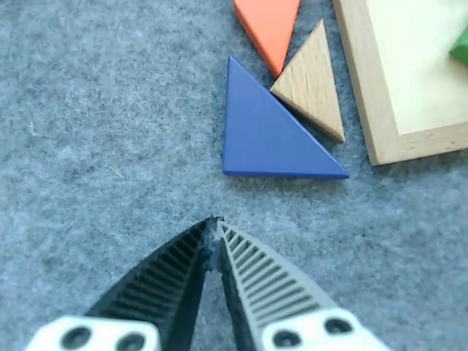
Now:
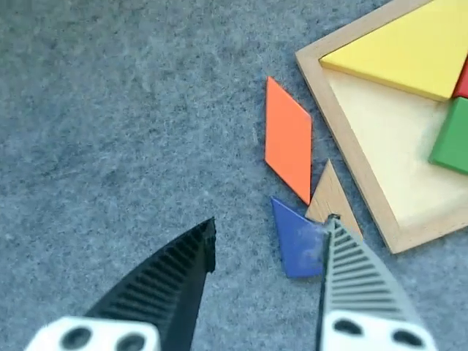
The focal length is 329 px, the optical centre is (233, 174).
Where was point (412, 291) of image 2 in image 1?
[393, 230]
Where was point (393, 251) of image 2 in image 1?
[380, 162]
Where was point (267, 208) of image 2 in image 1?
[220, 79]
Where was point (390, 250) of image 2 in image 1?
[377, 160]
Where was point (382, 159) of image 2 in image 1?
[390, 36]
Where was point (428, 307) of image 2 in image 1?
[411, 256]
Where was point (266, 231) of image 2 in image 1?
[211, 110]
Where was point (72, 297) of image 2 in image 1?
out of view
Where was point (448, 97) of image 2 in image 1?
out of view
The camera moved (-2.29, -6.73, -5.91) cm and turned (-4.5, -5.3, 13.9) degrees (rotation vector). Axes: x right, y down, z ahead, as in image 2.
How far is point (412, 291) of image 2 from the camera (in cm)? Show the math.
Same point in image 1: (393, 230)
Lens distortion: small
Without the rotation = (393, 230) rotated by (4.5, 5.3, -13.9) degrees = (437, 161)
Disparity in y = 161 - 291 = -130 px
Pixels from centre = 161 - 174 = -13 px
Depth = (focal length * move down - pixels from centre * move ahead) / disparity = (329 * (-6.73) - (-13) * (-5.91)) / (-130) = (-2214.17 - 76.83) / (-130) = -2291 / (-130) = 17.6 cm
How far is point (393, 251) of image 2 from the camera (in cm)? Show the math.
Same point in image 1: (380, 162)
Lens distortion: small
Without the rotation = (380, 162) rotated by (4.5, 5.3, -13.9) degrees = (409, 94)
Disparity in y = 94 - 251 = -157 px
Pixels from centre = 94 - 174 = -80 px
Depth = (focal length * move down - pixels from centre * move ahead) / disparity = (329 * (-6.73) - (-80) * (-5.91)) / (-157) = (-2214.17 - 472.8) / (-157) = -2686.97 / (-157) = 17.1 cm
